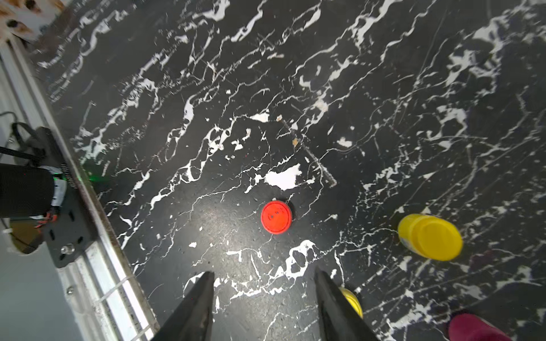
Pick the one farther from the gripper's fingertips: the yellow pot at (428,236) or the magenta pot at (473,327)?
magenta pot
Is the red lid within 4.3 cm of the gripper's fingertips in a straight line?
No
